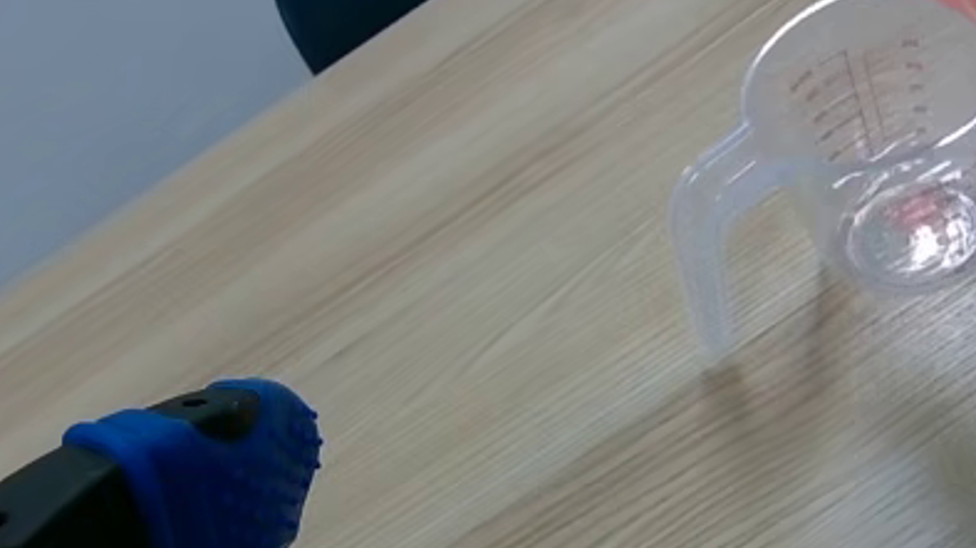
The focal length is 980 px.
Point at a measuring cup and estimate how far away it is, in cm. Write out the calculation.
Position in the image: (878, 97)
Edge pixels: (803, 12), (898, 289)
Apparent size = sqrt((898 - 803)^2 + (289 - 12)^2) = 293 px
Physical size: about 10.7 cm
Depth = focal length * physical size / apparent size = 980 * 10.7 / 293 = 35.8 cm
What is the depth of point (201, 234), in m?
0.585
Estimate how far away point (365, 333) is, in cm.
47.8
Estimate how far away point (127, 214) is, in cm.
63.4
